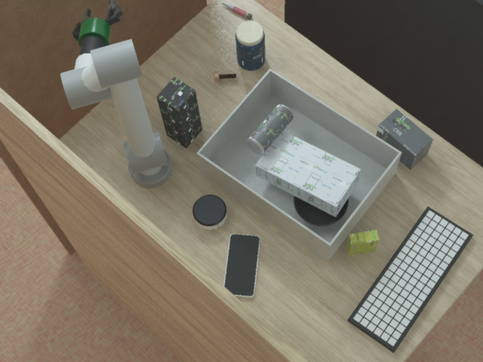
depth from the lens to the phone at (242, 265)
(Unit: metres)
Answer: 2.03 m
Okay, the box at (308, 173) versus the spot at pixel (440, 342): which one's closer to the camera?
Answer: the box at (308, 173)
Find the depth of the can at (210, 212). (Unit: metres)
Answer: 2.06 m
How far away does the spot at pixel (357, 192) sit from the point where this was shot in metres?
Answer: 2.10 m
